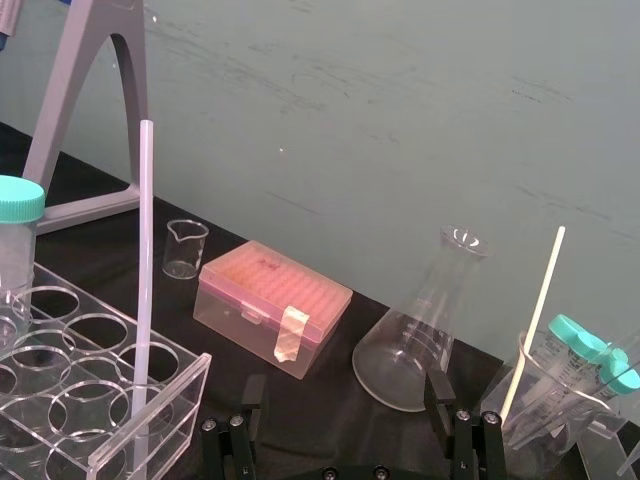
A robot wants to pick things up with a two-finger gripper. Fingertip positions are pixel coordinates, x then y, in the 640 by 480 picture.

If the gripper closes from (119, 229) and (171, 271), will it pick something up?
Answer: No

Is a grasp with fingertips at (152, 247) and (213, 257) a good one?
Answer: Yes

